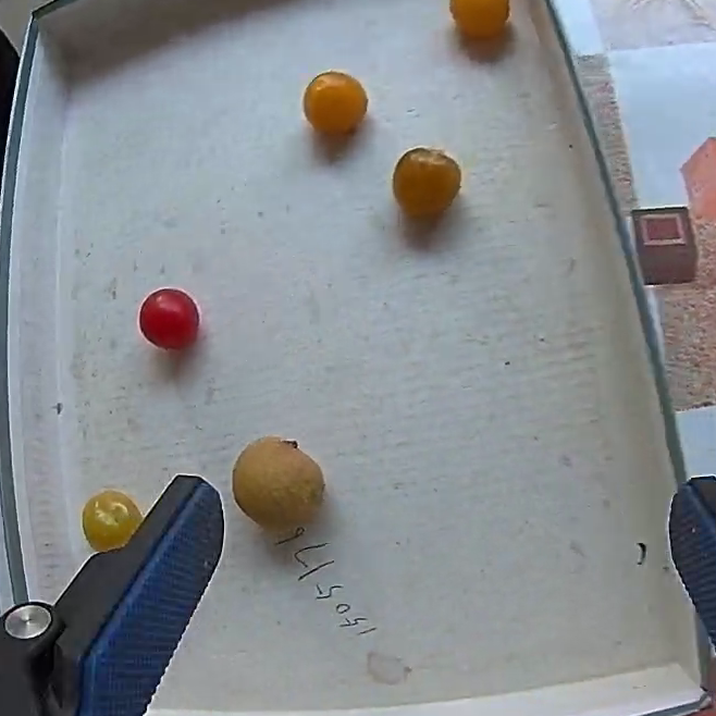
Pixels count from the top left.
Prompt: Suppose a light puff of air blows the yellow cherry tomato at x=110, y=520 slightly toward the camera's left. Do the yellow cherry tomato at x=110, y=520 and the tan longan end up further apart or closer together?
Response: further apart

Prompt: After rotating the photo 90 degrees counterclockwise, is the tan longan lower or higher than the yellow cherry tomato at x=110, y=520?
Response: higher

